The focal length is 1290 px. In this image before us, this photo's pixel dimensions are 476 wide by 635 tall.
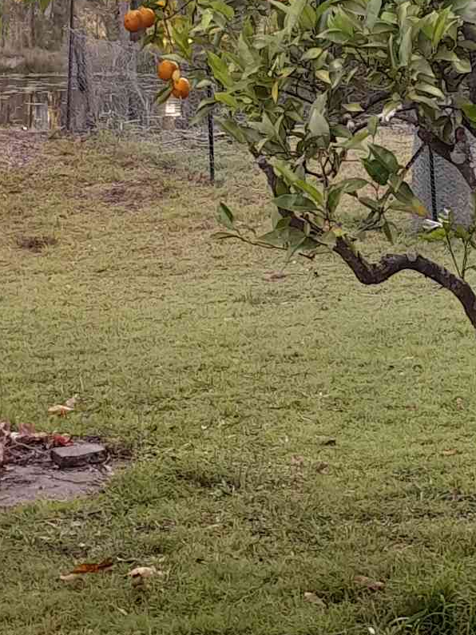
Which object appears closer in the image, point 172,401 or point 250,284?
point 172,401

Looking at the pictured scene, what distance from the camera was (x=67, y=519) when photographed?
4.45 metres

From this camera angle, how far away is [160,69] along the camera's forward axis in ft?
11.6

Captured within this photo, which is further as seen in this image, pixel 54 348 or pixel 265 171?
pixel 54 348

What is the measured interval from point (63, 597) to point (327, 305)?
13.2 feet

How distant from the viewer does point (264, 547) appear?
13.5ft

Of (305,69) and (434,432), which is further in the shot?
(434,432)

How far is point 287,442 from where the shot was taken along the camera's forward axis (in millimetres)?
5187

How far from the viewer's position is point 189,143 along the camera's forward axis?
489 inches

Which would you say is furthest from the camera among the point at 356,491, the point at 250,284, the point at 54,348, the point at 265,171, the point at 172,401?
the point at 250,284

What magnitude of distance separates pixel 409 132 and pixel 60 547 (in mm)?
8620

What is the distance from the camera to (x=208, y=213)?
32.8 ft

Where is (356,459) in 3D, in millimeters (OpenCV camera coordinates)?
(450, 534, 4943)

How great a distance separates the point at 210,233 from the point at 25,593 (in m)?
6.02

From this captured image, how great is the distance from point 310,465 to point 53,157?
700cm

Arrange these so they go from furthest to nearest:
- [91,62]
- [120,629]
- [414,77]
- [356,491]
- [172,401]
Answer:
1. [91,62]
2. [172,401]
3. [356,491]
4. [120,629]
5. [414,77]

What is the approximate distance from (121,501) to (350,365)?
201 cm

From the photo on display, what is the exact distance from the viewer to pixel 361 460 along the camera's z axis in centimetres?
493

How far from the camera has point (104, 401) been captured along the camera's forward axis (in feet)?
19.3

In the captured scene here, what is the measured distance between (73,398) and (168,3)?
2.67 m

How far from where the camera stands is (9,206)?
10249mm

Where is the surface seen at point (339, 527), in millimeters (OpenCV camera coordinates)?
(331, 674, 4250)

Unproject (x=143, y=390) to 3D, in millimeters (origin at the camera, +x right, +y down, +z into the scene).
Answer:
(-427, 326, 6009)
